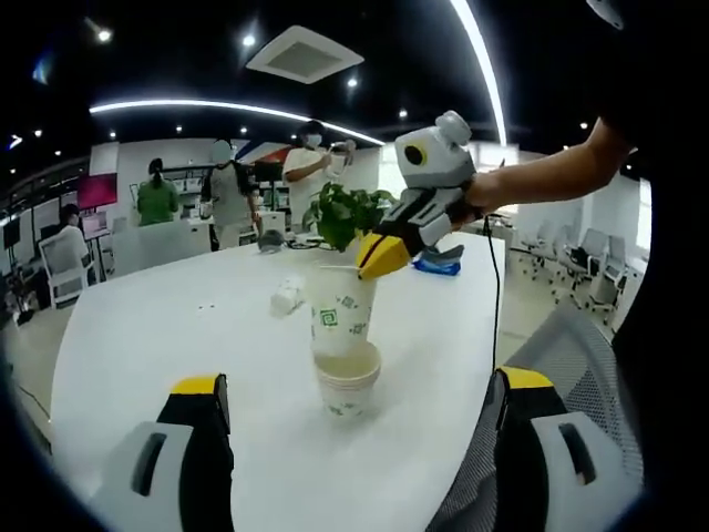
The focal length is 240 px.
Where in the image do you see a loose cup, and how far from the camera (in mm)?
[287,296], 495 mm

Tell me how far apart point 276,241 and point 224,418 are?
1.03m

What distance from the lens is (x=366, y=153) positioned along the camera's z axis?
5.78m

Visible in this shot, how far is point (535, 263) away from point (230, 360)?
4.87 metres

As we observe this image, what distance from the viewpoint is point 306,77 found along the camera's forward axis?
214.8cm

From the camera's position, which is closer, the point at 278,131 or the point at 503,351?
the point at 503,351

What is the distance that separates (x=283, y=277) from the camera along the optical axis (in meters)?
0.73

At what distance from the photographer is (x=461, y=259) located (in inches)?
39.61

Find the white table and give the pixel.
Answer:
[144,333]

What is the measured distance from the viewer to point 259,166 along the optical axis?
145.07 inches

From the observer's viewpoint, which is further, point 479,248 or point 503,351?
point 503,351

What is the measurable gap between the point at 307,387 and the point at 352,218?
61.1 cm

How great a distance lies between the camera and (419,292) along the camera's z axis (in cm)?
65.4

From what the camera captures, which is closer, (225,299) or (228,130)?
(225,299)

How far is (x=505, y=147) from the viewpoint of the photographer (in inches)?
163.42

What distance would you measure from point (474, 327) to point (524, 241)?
4788 mm

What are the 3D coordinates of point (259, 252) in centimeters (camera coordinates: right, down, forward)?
(-46.8, -6.5, 102.2)

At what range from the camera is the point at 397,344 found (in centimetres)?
41.8

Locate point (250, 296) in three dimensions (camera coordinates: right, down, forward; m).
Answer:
(-0.292, 0.081, 0.576)

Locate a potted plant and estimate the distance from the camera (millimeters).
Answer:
(349, 213), 797 millimeters
